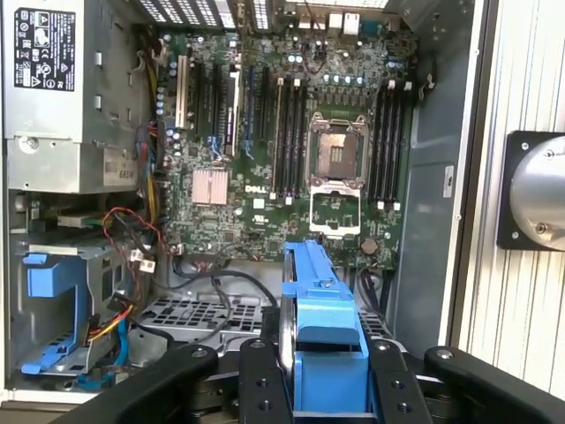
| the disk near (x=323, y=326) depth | 10.1 cm |
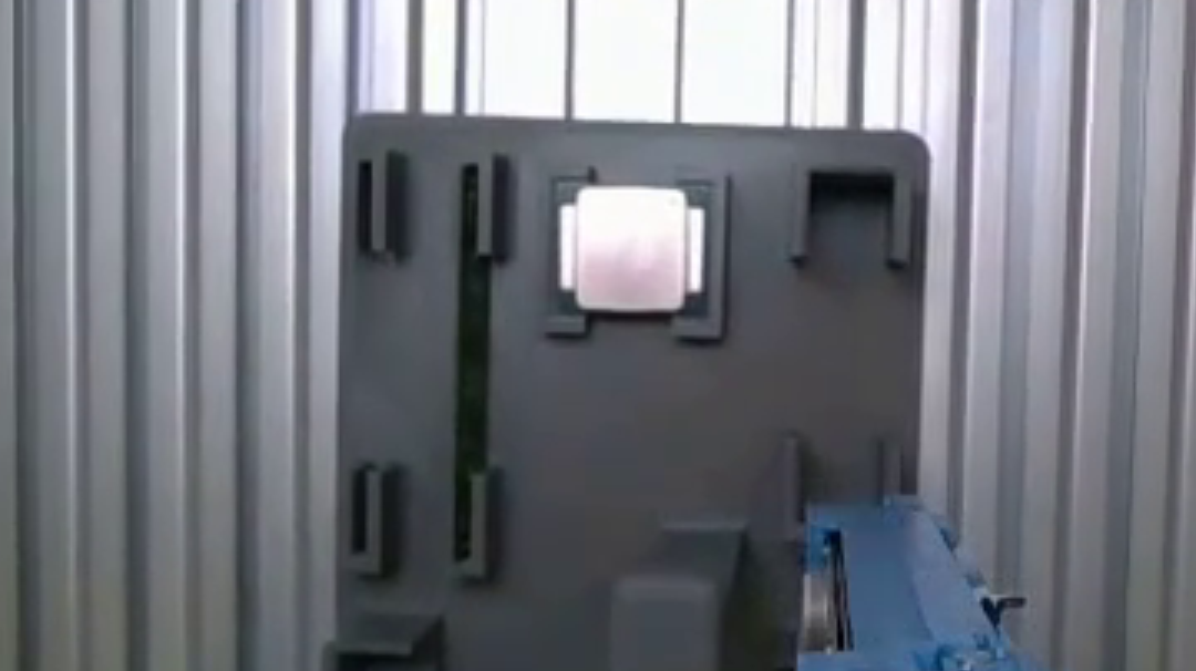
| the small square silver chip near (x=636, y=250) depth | 44.6 cm |
